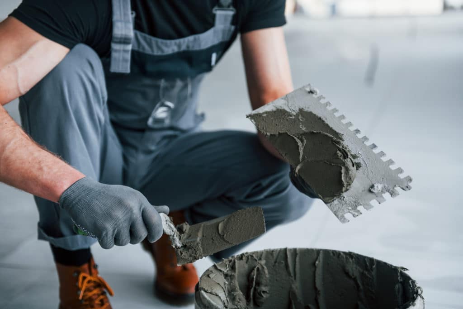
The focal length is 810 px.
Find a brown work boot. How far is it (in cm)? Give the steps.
Location: (169, 271)
Edge pixels: (169, 214), (179, 304)
Span in the image = sqrt((179 - 169)^2 + (304 - 214)^2) = 91 px
Real span ≈ 18.6 cm
Depth = focal length * real span / span in the image = 810 * 18.6 / 91 = 165.6 cm
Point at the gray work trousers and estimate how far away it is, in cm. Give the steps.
Location: (149, 158)
Edge pixels: (19, 109), (306, 209)
Span in the image = sqrt((306 - 19)^2 + (209 - 109)^2) = 304 px
Real span ≈ 59.1 cm
Depth = focal length * real span / span in the image = 810 * 59.1 / 304 = 157.5 cm
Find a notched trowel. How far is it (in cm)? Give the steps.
Location: (328, 153)
Edge pixels: (266, 104), (385, 200)
Span in the image = sqrt((385 - 266)^2 + (200 - 104)^2) = 153 px
Real span ≈ 24.2 cm
Depth = focal length * real span / span in the image = 810 * 24.2 / 153 = 128.1 cm
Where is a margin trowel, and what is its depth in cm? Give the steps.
Location: (210, 233)
Edge pixels: (78, 233), (264, 225)
Span in the image = sqrt((264 - 78)^2 + (233 - 225)^2) = 186 px
Real span ≈ 29.2 cm
Depth = focal length * real span / span in the image = 810 * 29.2 / 186 = 127.2 cm
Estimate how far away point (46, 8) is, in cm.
137.8
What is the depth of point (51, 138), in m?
1.40
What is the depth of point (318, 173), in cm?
127.1
